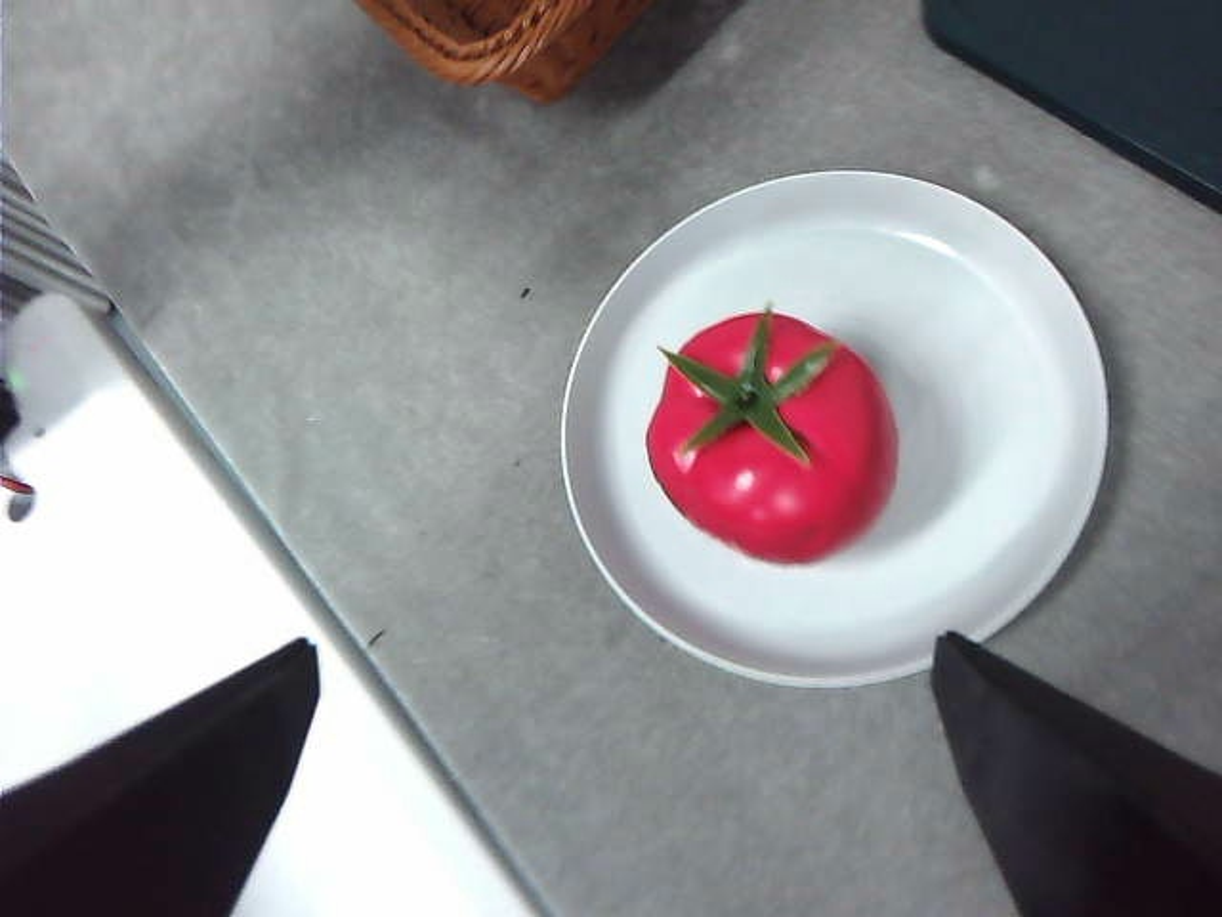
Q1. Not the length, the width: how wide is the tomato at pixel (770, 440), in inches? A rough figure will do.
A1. 3 in.

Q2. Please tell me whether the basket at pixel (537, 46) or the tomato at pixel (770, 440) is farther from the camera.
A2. The basket.

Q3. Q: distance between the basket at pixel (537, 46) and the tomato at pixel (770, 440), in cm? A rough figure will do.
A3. 19 cm.

